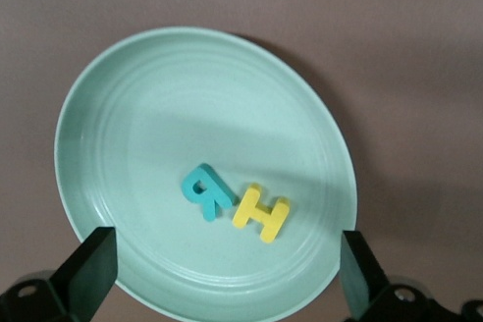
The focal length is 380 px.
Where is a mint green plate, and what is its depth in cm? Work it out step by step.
Location: (163, 91)
Edges: (102, 53), (311, 300)
Size in pixels = √((311 − 102)² + (300 − 53)²) = 324 px
Real size ≈ 19.5 cm
Distance = focal length × real size / size in pixels = 380 × 19.5 / 324 = 22.9 cm
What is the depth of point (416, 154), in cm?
22.2
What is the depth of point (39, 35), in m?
0.269
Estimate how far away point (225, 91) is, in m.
0.238
